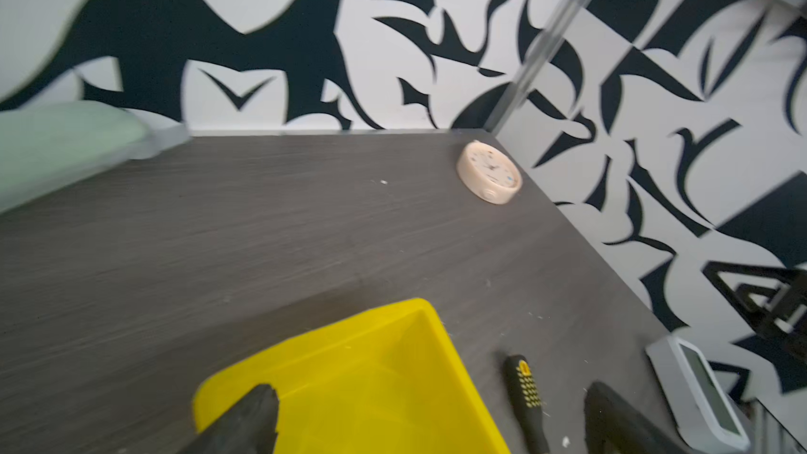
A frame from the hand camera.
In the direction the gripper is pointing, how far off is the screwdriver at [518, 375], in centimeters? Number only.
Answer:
18.5
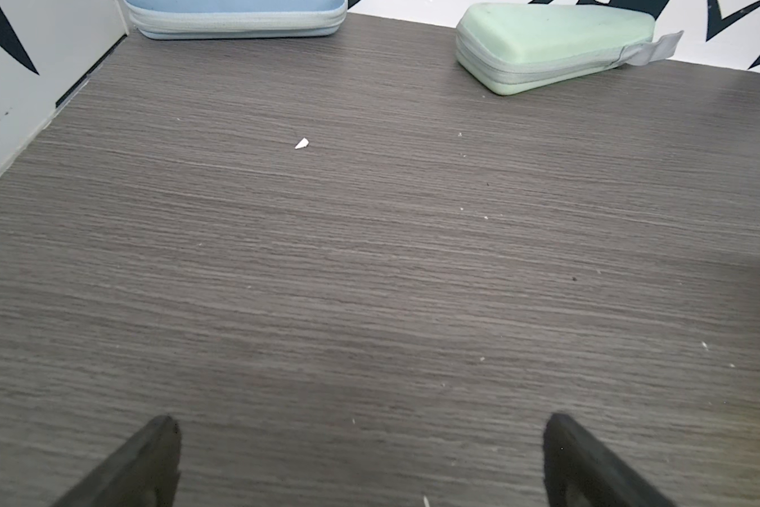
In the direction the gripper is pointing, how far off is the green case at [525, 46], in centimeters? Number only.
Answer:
25.7
